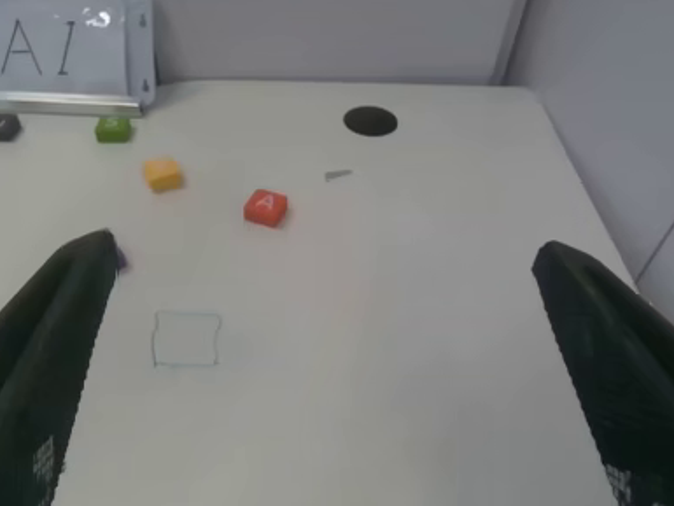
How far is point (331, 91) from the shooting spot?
0.68 metres

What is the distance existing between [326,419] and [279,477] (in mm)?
52

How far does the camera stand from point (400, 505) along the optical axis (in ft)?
1.13

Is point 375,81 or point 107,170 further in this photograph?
point 375,81

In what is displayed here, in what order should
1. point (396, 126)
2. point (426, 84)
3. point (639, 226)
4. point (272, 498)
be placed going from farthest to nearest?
point (426, 84) → point (396, 126) → point (639, 226) → point (272, 498)

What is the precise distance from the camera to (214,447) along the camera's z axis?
0.36 meters

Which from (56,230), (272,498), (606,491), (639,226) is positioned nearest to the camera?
(272,498)

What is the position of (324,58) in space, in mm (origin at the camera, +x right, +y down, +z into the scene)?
(-16, -229, 682)

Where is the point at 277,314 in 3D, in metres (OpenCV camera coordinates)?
(-0.047, 0.048, 0.440)

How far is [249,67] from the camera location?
2.224 ft

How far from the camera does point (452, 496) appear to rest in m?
0.35

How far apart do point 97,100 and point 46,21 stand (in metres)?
0.09

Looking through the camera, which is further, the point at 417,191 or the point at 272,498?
the point at 417,191

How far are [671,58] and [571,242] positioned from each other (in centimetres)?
16.2

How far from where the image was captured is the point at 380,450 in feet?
1.21

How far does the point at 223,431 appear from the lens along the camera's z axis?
1.205 ft

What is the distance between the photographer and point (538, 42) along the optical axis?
69.9 centimetres

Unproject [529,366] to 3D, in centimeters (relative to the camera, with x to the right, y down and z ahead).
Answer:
(13.9, 8.3, 42.6)

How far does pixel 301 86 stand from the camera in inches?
26.83

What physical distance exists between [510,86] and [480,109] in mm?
123

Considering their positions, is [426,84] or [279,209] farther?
[426,84]

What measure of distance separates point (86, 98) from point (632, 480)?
63.9cm

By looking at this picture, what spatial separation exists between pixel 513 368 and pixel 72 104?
1.695ft
